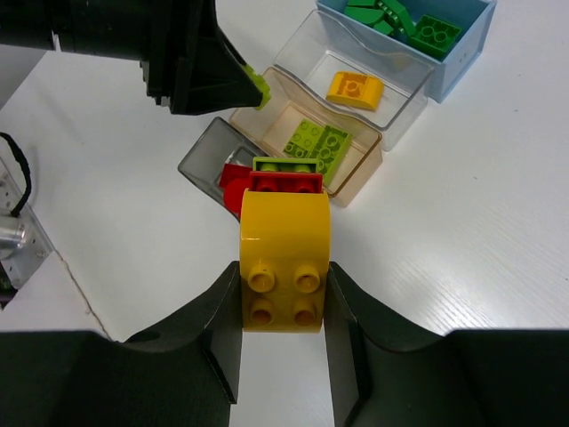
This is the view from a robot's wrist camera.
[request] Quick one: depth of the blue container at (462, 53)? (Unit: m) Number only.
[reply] 0.341
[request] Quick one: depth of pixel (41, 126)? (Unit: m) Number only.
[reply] 0.612
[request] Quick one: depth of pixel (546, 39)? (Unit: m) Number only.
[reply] 0.367
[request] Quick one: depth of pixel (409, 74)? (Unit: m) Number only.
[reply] 0.376
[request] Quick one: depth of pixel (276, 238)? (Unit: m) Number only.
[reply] 0.122
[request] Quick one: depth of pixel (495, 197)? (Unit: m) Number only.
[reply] 0.352
